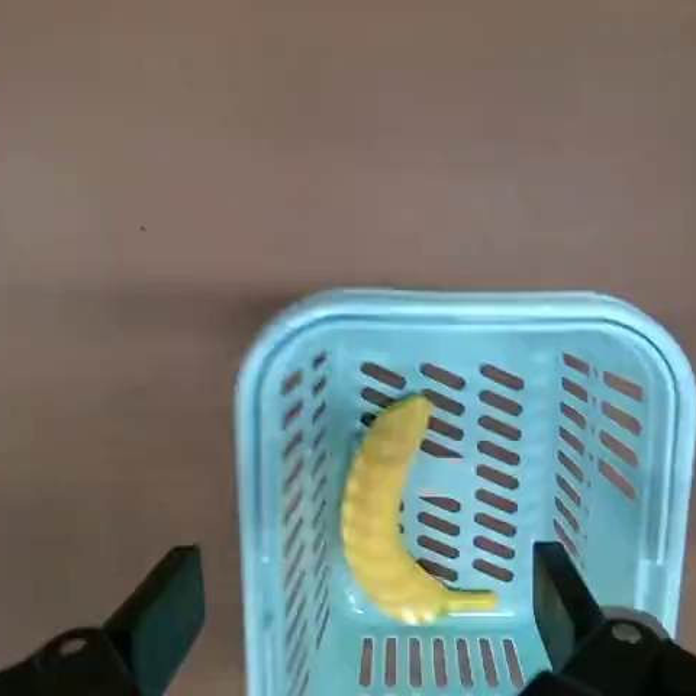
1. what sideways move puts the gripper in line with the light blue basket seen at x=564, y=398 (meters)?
Right by 0.113 m
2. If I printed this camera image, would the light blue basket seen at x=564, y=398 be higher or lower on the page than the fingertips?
Higher
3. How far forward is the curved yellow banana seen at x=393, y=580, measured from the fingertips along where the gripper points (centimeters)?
22.3 cm
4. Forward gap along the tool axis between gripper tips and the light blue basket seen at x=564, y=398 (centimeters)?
21.2 cm
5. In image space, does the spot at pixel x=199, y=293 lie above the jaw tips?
Yes
